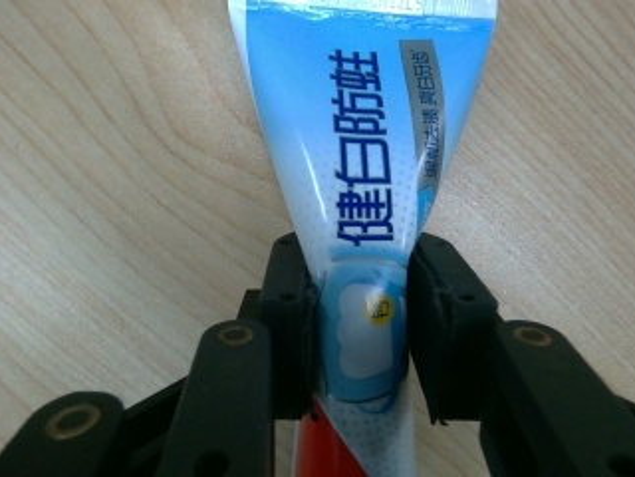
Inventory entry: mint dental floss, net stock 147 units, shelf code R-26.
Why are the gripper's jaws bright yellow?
They aren't yellow; they're black.
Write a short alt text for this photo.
A squeezable tube with Chinese lettering is pinched between two dark gripper jaws over a wooden-looking surface.
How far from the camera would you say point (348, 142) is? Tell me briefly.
Depth: 8.1 centimetres.
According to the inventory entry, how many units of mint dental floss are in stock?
147 units
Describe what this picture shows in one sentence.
A black robotic gripper holds a blue, white and red tube with Chinese writing on it above a light wood-grain surface.
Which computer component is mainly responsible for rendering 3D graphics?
The GPU (graphics processing unit)
